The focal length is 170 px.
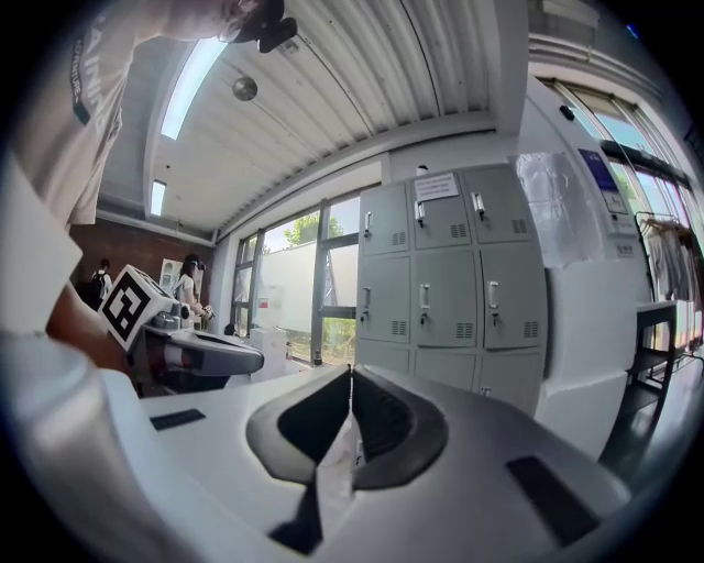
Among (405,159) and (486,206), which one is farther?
(405,159)

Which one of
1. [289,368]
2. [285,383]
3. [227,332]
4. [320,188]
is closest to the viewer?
[285,383]

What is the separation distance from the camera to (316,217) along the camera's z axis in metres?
2.411

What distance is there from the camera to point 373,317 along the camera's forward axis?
83.2 centimetres

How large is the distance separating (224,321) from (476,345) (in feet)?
13.749

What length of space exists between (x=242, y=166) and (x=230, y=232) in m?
2.095

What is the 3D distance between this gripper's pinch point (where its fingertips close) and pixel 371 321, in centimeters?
74.9

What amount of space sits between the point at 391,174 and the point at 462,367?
5.611 feet

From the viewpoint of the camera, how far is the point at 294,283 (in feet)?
7.747

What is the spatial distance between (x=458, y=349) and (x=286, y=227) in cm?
299.4

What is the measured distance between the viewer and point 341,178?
6.160 feet

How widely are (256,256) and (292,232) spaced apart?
990 mm

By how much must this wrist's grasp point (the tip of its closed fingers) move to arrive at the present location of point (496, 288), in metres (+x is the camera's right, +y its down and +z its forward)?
(0.599, -0.025, 0.454)

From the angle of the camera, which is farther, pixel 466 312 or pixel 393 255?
pixel 393 255

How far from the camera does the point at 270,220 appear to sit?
2.823 m

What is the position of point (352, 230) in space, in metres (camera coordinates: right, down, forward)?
(-0.011, -0.640, 2.006)

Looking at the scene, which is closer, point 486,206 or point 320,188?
point 486,206

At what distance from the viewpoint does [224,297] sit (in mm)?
3113

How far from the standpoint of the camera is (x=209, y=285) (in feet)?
11.382

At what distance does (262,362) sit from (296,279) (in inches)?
90.63

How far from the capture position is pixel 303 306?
219.1 centimetres

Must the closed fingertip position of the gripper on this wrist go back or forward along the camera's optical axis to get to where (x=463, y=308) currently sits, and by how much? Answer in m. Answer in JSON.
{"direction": "forward", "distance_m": 0.522}

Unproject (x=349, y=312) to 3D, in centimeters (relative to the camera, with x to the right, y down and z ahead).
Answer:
(-4.5, 33.6, 177.1)

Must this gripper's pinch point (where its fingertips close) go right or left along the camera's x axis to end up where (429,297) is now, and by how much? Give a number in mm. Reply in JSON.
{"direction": "right", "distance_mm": 351}

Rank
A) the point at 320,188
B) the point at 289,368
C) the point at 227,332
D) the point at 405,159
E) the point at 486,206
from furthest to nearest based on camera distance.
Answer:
the point at 227,332
the point at 320,188
the point at 289,368
the point at 405,159
the point at 486,206

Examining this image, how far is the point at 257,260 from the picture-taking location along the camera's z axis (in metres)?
2.980

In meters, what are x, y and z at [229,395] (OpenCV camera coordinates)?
(-0.054, 0.050, 0.054)
